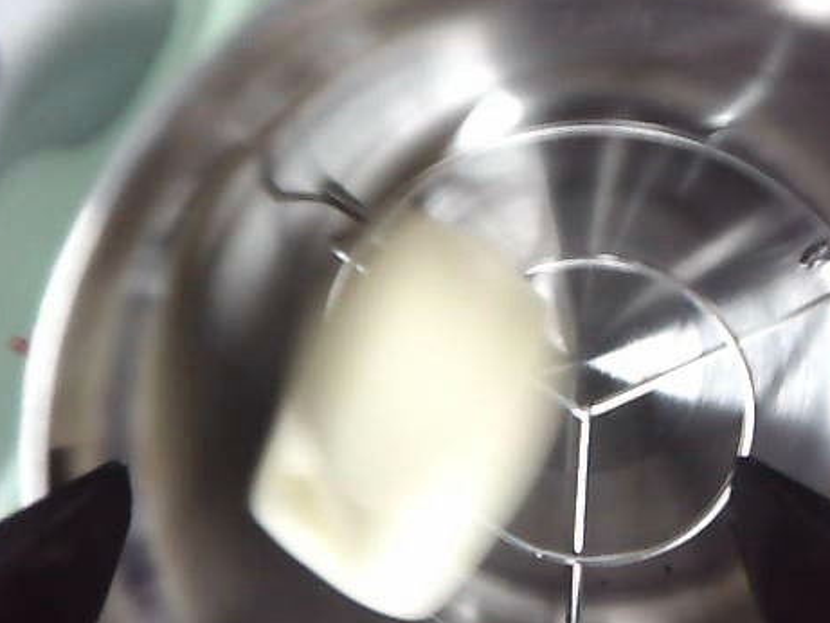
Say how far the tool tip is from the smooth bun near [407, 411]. 1.2 cm, roughly.
